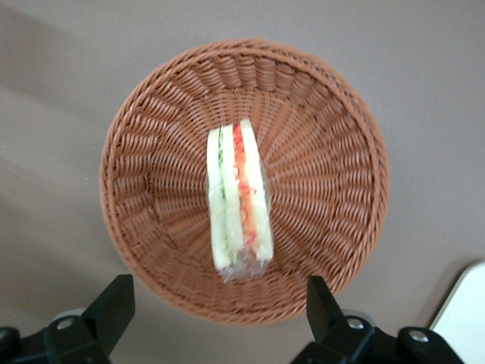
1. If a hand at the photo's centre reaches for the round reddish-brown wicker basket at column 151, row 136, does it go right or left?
left
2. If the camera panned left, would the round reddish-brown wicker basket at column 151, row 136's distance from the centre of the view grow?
no
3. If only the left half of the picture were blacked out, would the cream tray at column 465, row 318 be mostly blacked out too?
no
